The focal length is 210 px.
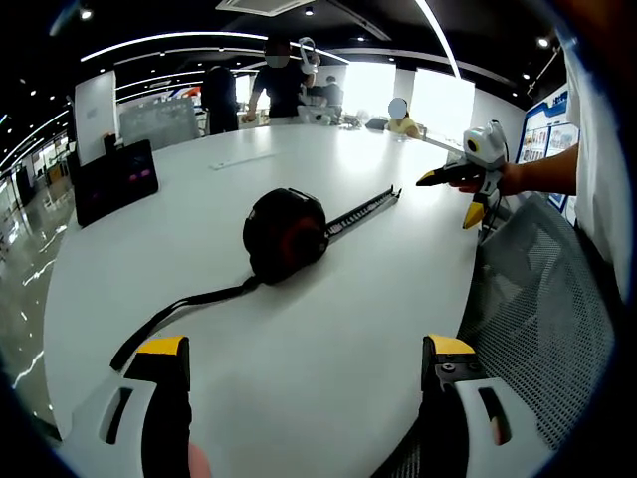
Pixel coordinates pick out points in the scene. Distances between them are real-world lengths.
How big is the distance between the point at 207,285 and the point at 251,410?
137 mm

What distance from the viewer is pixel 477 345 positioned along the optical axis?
166 mm

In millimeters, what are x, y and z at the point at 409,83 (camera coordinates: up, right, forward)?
(3990, 2410, 3753)

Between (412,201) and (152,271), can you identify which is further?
(412,201)

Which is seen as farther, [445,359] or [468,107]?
[468,107]

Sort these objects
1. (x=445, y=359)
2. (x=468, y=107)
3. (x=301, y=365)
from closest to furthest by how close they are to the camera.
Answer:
(x=445, y=359) → (x=301, y=365) → (x=468, y=107)

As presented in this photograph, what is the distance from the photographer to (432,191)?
0.49m

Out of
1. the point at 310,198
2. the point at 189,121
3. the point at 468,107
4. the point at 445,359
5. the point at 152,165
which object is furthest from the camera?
the point at 468,107

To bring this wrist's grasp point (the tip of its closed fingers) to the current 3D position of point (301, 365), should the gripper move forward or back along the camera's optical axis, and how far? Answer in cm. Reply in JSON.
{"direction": "forward", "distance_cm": 3.2}

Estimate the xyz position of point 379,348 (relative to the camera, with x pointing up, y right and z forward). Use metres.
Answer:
(-0.094, 0.059, 0.164)

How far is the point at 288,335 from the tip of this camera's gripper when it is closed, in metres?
0.06

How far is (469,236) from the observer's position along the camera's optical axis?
0.33 m

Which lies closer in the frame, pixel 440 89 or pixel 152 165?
pixel 152 165

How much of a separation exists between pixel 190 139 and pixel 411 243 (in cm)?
120.1

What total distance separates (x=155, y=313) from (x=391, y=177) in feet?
1.91

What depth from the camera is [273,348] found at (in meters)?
0.16

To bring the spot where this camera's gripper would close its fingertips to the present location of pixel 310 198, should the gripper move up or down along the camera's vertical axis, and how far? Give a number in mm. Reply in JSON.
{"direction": "up", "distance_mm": 99}

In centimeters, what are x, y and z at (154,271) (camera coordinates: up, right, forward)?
(-3.6, -19.7, 20.5)

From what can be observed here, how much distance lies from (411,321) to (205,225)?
0.30 m

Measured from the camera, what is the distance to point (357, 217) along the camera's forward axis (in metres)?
0.32

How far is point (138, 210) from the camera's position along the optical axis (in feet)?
1.03

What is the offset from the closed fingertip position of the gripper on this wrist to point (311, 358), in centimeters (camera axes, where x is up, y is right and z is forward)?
(-3.7, -0.6, 3.8)

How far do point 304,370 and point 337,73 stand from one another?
6714mm

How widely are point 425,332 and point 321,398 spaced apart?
120 mm

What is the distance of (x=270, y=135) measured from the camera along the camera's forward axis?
0.91m

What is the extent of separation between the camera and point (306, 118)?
1417 millimetres

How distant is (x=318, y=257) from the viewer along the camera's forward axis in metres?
0.24
